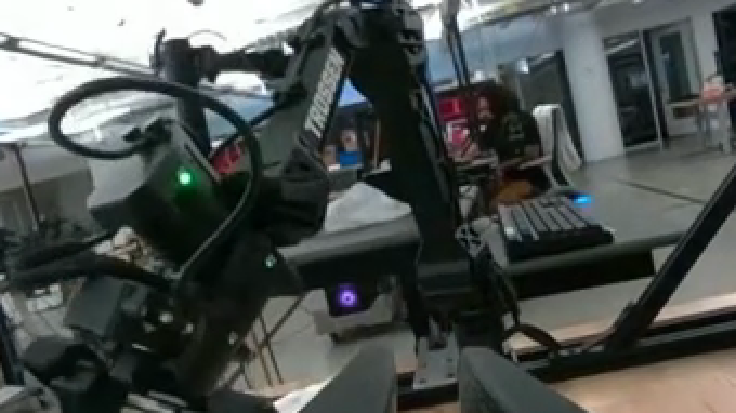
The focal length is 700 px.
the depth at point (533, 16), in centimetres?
~461.5 centimetres
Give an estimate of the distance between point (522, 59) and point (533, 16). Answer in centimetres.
~28.8 centimetres
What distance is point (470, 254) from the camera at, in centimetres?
~69.9 centimetres
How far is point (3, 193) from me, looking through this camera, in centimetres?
~452.7 centimetres
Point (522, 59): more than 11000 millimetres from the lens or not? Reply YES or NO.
NO
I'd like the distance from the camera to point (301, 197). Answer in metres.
~0.457 metres
